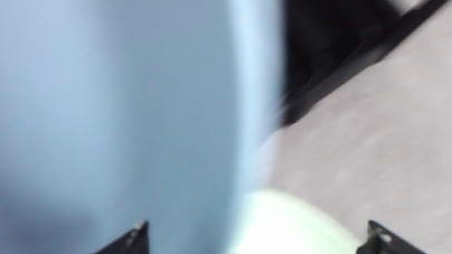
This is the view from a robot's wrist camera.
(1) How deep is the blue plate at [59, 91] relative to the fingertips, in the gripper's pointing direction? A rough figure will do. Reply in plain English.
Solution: 4 cm along the approach axis.
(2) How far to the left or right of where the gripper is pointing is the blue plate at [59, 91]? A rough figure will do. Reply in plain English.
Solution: Close to 6 cm left.
